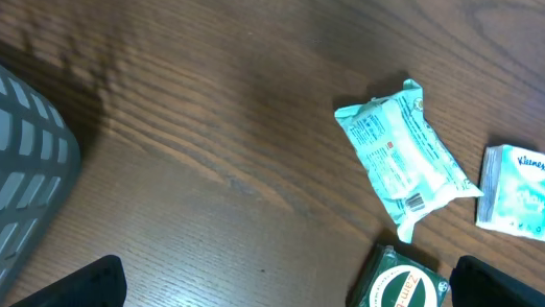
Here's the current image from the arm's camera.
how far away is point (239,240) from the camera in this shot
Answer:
287 mm or so.
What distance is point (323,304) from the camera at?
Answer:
Close to 283 mm.
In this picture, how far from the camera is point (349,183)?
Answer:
That's 300 mm.
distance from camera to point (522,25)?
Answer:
333 mm.
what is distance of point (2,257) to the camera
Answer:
Its depth is about 226 mm.
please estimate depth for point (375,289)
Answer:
Approximately 263 mm.
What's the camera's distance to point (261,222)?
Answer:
The depth is 290 mm.
